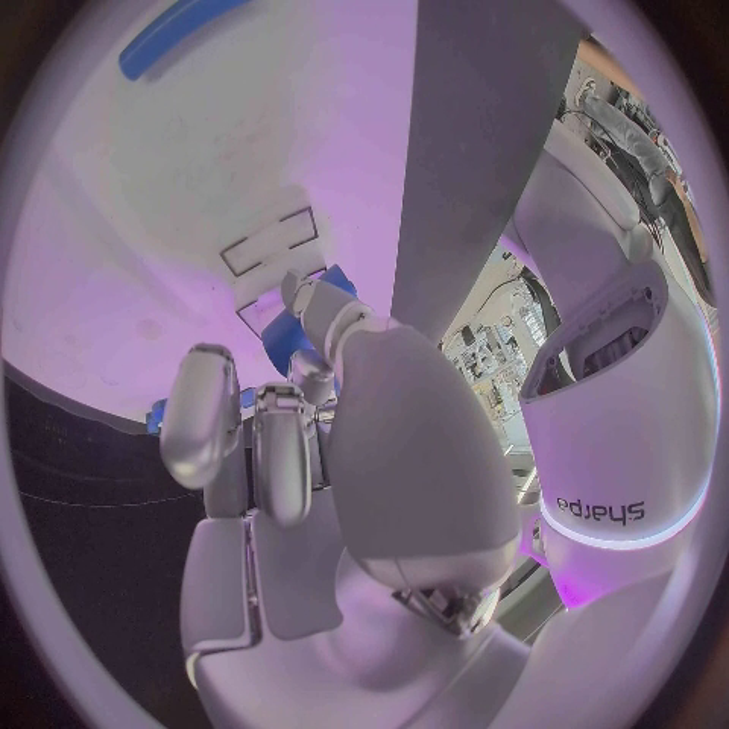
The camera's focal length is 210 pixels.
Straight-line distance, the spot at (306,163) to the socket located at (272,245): four centimetres.
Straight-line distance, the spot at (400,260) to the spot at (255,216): twelve centimetres.
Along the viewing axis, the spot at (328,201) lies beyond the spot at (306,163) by two centimetres.
